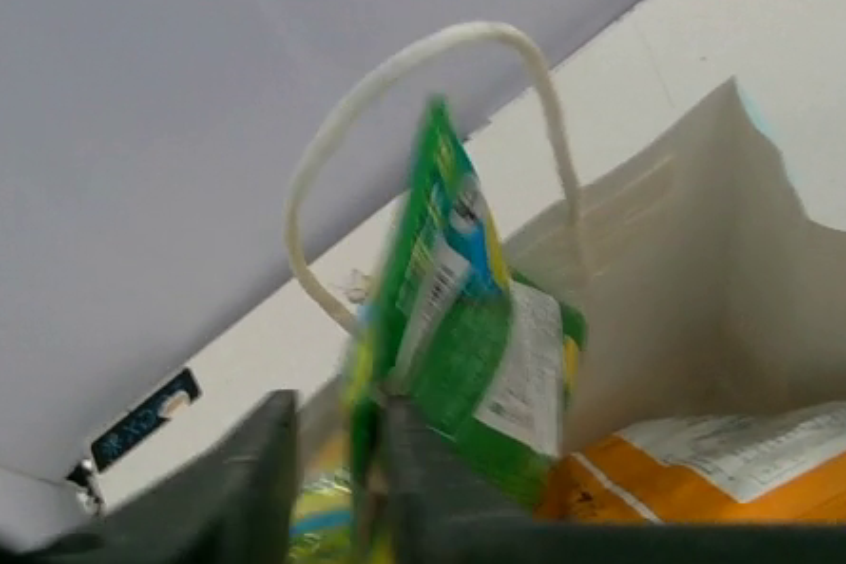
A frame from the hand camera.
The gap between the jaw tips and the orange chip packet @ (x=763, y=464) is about 15.5 centimeters.
